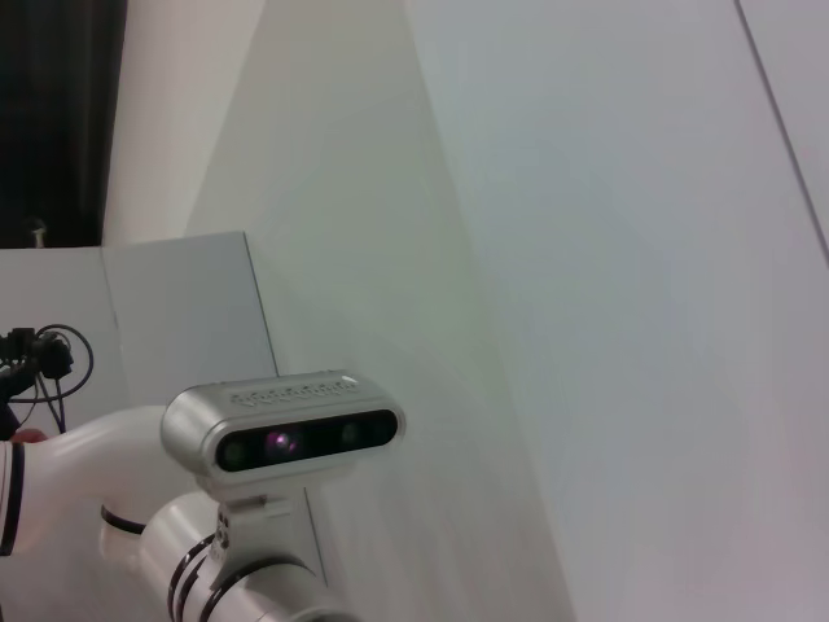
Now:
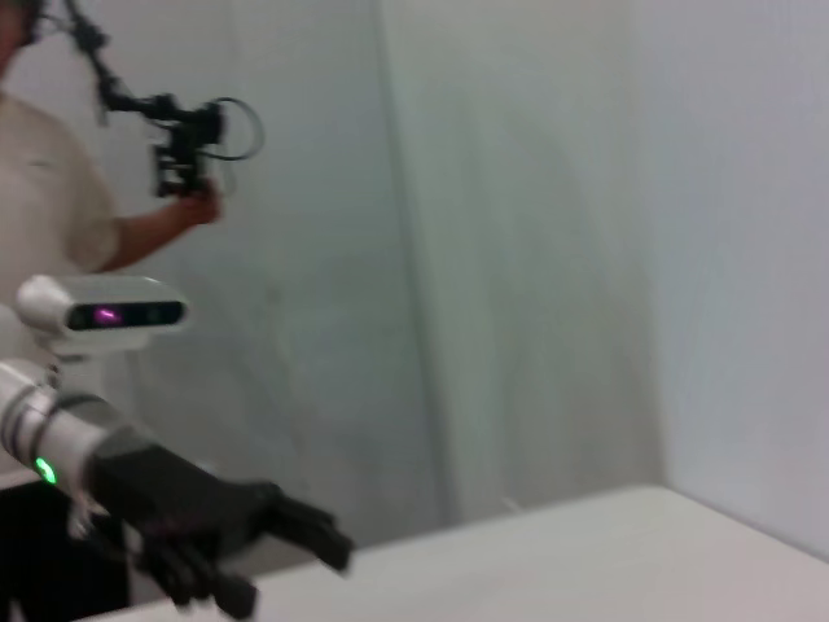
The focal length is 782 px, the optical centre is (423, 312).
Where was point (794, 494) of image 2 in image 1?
out of view
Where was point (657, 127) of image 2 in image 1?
[516, 352]
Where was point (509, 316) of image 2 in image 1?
[413, 559]
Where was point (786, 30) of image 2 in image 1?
[603, 259]
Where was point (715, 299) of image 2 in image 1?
[598, 505]
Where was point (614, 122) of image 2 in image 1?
[483, 355]
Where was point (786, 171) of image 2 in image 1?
[630, 376]
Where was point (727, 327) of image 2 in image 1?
[614, 530]
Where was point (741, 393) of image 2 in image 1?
[641, 596]
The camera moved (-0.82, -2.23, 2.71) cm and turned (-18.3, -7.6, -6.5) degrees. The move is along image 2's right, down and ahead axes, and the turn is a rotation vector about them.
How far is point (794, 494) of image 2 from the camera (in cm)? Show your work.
In image 1: out of view, so can't triangulate
Depth by eye ≈ 66.9 cm
